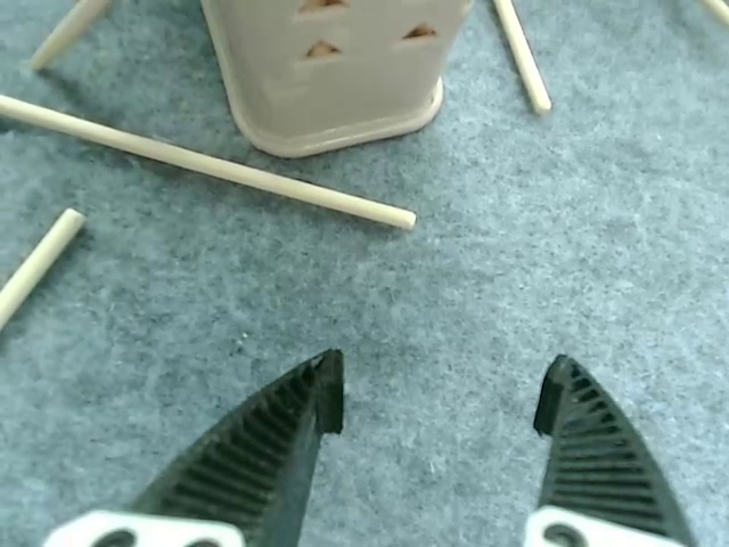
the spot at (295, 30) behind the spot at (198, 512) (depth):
3.7 centimetres
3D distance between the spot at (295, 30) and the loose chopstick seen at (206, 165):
6.1 centimetres
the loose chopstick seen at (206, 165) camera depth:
16.0 centimetres
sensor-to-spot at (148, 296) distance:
15.2 centimetres
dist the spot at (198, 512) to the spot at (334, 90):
11.0 centimetres
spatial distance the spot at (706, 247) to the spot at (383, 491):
14.1 centimetres
